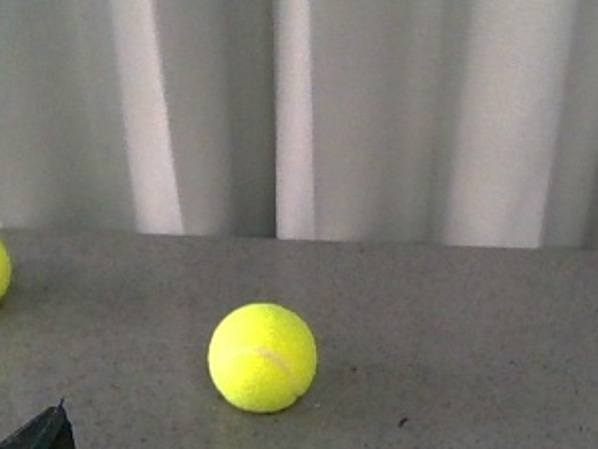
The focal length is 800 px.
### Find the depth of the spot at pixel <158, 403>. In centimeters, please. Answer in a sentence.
From the viewpoint of this photo, the spot at pixel <158, 403> is 52.6 cm away.

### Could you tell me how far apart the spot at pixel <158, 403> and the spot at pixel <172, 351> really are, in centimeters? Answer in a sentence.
As the crow flies, the spot at pixel <158, 403> to the spot at pixel <172, 351> is 5.7 cm.

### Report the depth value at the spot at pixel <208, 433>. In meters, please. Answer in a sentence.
Relative to the camera, the spot at pixel <208, 433> sits at a depth of 0.499 m.

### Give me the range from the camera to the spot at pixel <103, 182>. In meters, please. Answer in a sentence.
The camera sees the spot at pixel <103, 182> at a depth of 0.750 m.

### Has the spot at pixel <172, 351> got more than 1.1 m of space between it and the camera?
No.

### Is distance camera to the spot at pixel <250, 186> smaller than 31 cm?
No.

